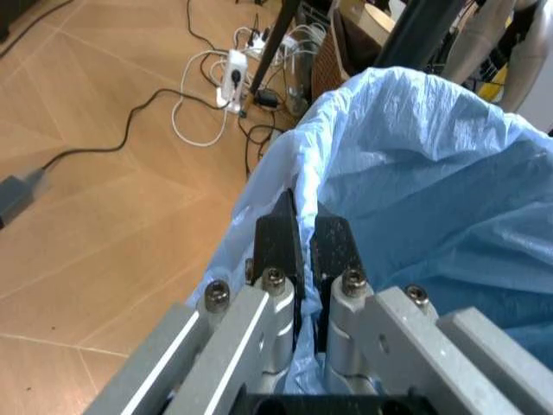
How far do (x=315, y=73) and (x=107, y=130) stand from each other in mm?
817

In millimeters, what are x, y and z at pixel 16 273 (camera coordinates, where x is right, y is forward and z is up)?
(-535, 568, -101)

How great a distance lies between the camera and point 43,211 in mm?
647

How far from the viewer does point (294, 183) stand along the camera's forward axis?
0.129 meters

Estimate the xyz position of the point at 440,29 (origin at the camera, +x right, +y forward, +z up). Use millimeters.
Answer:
(165, 278, 135)

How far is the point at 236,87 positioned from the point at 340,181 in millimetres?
944

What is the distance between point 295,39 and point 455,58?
0.815 metres

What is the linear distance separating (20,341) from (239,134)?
0.773 metres

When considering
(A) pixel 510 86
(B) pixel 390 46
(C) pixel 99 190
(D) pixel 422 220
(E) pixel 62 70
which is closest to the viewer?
(D) pixel 422 220

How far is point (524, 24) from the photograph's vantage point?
42.13 inches

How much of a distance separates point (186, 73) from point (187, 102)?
148 millimetres

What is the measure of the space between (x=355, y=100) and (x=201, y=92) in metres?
1.055

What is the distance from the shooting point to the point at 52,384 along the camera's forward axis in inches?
19.94

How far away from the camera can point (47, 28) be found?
37.12 inches

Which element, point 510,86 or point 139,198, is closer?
point 139,198

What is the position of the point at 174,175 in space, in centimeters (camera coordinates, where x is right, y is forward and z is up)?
(-31.0, 85.5, 7.5)

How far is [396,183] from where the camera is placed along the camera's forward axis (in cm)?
21.8

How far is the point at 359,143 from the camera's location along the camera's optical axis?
19.1cm

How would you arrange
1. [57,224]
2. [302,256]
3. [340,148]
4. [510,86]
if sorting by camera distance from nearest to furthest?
[302,256] → [340,148] → [57,224] → [510,86]

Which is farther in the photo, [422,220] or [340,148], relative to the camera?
[422,220]

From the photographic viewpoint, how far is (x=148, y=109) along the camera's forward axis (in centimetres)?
95.0

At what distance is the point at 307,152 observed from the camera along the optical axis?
0.128m

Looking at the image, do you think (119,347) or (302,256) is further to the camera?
(119,347)
